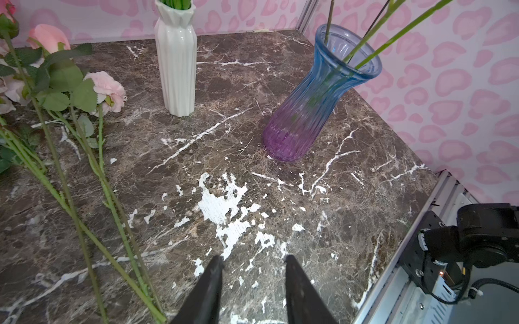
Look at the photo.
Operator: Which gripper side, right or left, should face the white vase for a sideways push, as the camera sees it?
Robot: left
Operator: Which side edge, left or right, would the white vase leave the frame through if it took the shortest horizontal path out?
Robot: left
